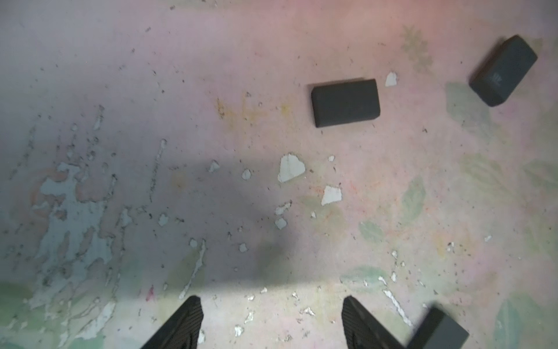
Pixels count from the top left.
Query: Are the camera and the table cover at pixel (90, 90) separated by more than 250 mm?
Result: No
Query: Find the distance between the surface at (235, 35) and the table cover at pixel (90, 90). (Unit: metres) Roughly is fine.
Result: 0.10 m
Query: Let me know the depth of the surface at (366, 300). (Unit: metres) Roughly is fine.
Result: 0.14 m
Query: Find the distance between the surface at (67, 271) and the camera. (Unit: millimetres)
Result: 126 mm
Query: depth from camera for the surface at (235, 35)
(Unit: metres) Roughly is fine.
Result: 0.14 m
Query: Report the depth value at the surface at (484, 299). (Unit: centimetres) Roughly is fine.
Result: 15 cm
